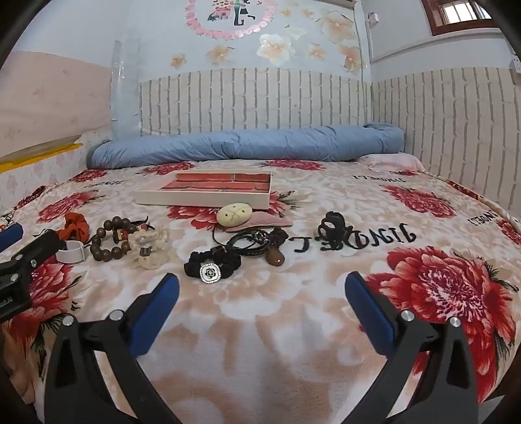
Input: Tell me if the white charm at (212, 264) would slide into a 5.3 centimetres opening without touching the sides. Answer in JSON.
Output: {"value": true}
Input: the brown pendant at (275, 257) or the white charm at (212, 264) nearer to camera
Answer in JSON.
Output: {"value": "white charm"}
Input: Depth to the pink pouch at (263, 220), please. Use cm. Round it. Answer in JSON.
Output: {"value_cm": 34}
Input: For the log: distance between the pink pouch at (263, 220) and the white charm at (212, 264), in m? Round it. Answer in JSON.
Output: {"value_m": 0.15}
